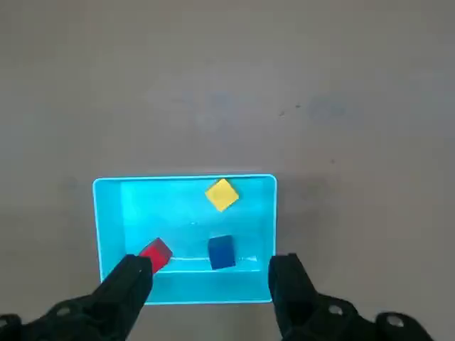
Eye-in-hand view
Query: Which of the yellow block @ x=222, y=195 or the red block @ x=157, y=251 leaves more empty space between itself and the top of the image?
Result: The red block.
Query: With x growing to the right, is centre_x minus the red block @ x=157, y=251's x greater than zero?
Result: Yes.
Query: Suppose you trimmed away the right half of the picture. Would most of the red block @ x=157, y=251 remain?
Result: Yes.
